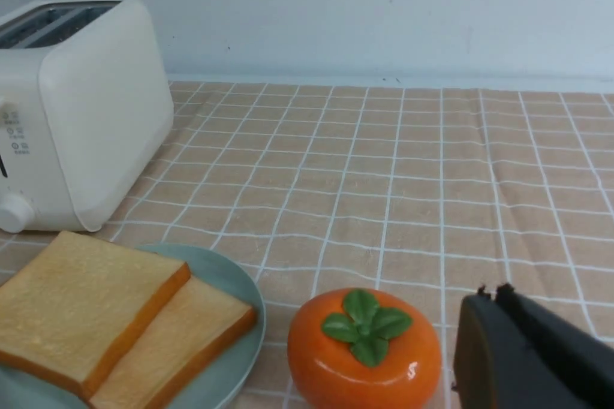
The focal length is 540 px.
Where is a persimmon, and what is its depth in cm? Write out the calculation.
Pixel: (363, 342)
Endpoints: (287, 348), (439, 348)
Size in pixels = 439 - 287 = 152 px
Physical size ~ 8.6 cm
Depth = focal length * physical size / size in pixels = 540 * 8.6 / 152 = 30.6 cm
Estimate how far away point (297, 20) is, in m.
0.737
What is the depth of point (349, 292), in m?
0.332
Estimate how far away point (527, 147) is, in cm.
57.5
